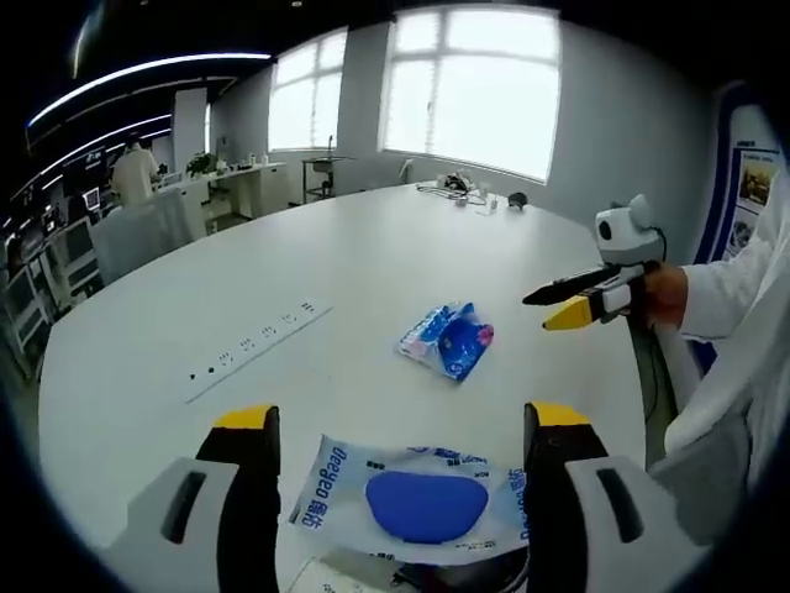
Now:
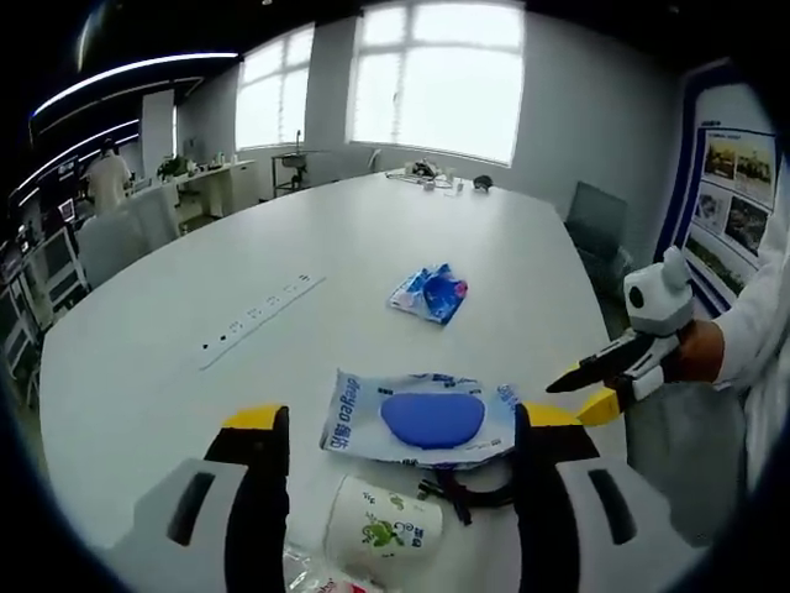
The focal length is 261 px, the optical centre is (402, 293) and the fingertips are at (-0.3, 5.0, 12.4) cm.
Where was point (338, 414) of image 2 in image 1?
[315, 489]
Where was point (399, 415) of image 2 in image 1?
[385, 499]
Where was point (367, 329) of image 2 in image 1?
[368, 380]
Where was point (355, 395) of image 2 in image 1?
[339, 468]
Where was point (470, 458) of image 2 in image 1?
[455, 561]
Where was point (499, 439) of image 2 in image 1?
[494, 541]
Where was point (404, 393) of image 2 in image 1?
[396, 471]
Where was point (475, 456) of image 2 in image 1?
[462, 558]
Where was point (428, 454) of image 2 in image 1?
[410, 548]
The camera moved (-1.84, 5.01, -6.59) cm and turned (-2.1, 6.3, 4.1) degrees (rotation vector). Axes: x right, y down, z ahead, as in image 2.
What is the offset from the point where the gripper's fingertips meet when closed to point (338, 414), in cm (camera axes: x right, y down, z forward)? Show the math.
Match in image 1: (315, 489)
Lens distortion: too large to triangulate
Estimated depth ≈ 23.3 cm
Right of the camera ≈ -6.3 cm
Down from the camera ≈ 11.9 cm
Offset = (right, down, depth) - fingertips = (-6.3, 11.9, 23.3) - (-0.3, 5.0, 12.4) = (-6.0, 6.9, 10.9) cm
Between the fingers? no
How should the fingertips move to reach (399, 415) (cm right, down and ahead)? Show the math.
Match in image 1: (385, 499)
Lens distortion: too large to triangulate
Estimated depth ≈ 24.5 cm
Right of the camera ≈ -0.3 cm
Down from the camera ≈ 12.4 cm
Offset = (right, down, depth) - fingertips = (-0.3, 12.4, 24.5) - (-0.3, 5.0, 12.4) = (0.0, 7.4, 12.1) cm
Between the fingers? no
